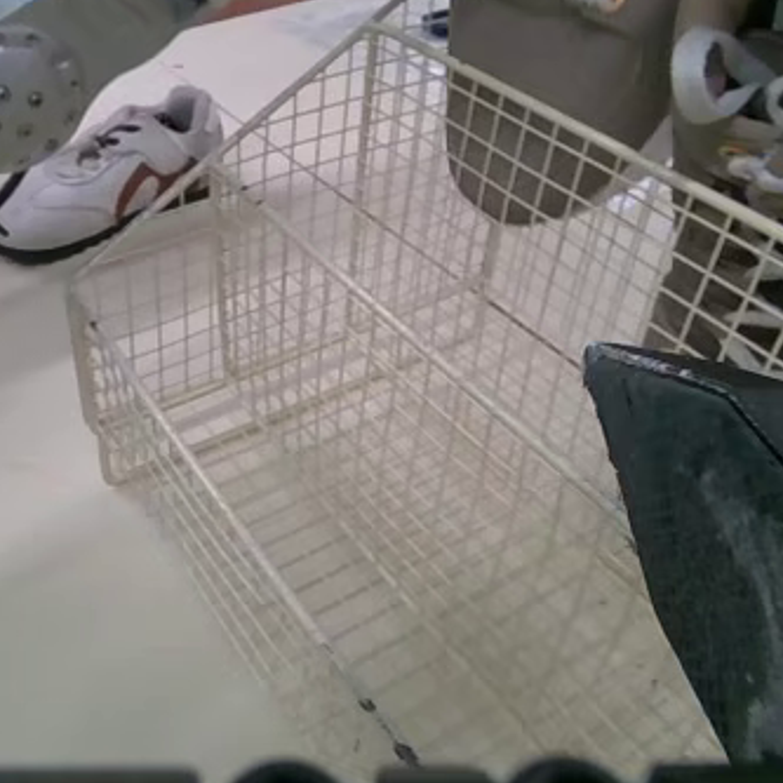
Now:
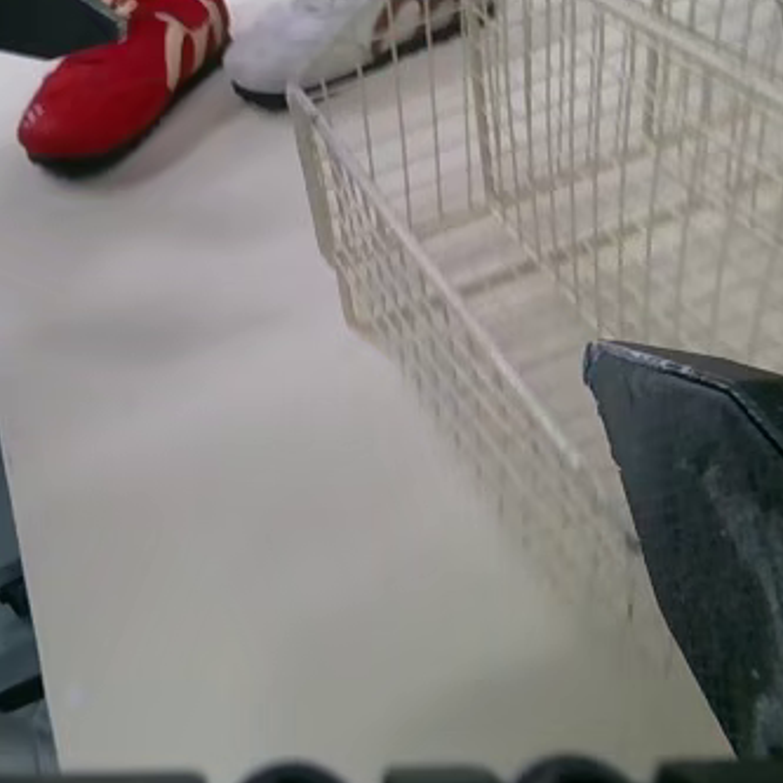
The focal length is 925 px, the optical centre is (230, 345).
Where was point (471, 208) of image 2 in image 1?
[211, 381]
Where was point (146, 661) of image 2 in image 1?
out of view
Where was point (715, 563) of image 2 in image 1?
on the gripper
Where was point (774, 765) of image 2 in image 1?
on the gripper
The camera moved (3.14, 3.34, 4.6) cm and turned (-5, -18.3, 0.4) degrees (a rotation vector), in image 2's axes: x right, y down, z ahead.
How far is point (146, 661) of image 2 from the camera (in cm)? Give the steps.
Match in image 1: out of view, so can't triangulate
Depth ≈ 29.7 cm
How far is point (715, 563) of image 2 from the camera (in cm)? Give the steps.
Match in image 1: it moves with the camera, so can't triangulate
Depth ≈ 7.7 cm
